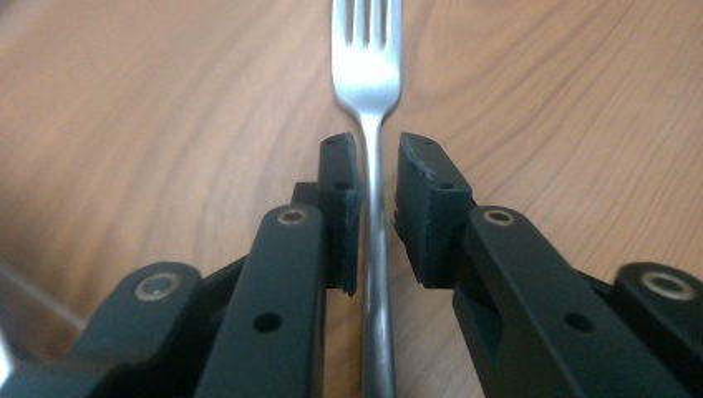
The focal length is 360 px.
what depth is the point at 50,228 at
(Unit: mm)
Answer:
111 millimetres.
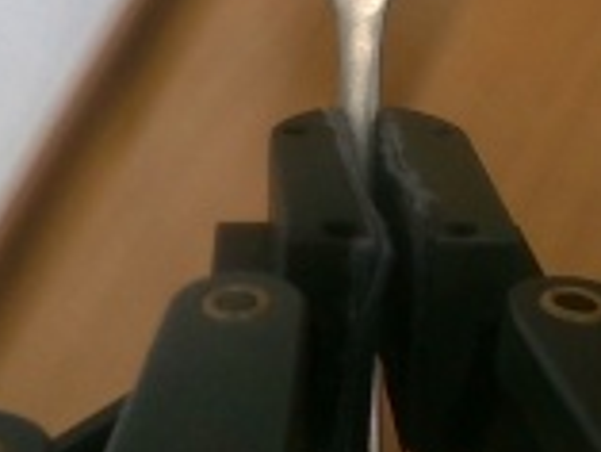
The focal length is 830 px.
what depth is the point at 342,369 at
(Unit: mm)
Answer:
90 millimetres.
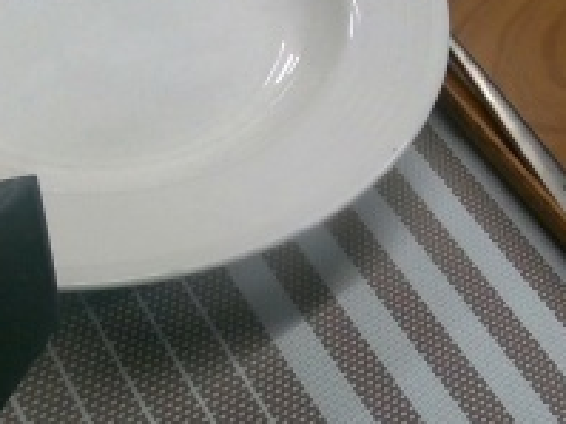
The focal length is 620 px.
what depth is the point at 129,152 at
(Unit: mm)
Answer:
186 millimetres.
